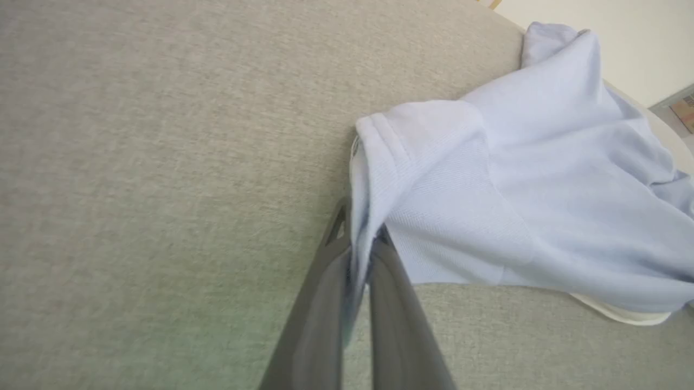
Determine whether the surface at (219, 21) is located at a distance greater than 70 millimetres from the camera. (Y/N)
Y
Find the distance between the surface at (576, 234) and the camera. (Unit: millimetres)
178
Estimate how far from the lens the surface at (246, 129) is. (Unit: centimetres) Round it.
14
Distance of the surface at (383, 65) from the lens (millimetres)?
189
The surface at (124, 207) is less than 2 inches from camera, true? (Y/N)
N
